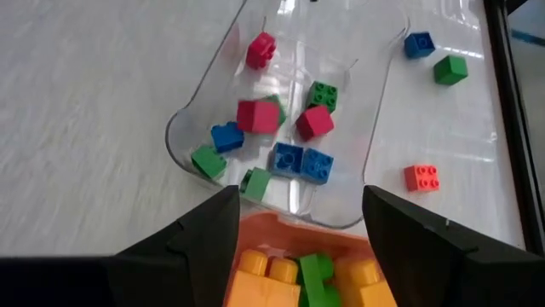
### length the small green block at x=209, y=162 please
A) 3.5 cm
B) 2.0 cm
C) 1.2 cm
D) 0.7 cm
A

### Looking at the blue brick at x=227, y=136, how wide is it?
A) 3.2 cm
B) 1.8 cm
A

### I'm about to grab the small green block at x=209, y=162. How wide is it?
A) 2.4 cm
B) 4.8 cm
A

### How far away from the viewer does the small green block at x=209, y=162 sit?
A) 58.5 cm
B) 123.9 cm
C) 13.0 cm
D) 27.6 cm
D

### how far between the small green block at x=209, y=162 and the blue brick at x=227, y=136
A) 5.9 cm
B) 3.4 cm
B

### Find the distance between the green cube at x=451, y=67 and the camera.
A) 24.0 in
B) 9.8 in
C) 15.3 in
C

